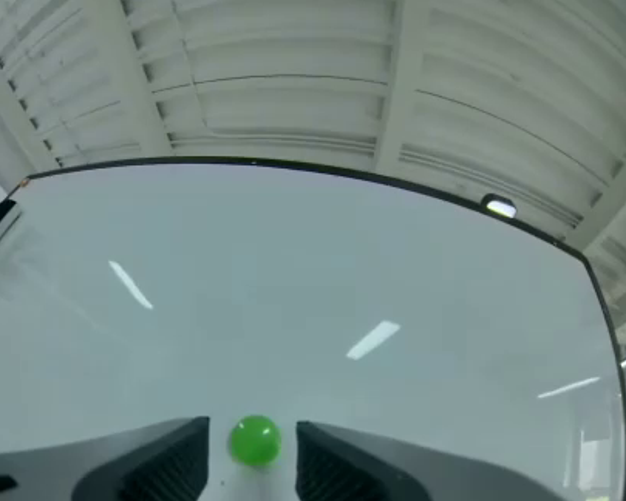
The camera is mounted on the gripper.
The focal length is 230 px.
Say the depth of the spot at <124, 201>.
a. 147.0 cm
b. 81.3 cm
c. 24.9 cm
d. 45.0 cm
c
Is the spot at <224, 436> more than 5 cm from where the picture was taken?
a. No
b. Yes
b
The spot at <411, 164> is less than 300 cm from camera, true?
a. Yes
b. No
a
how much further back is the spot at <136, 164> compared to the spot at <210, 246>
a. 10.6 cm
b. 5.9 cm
a
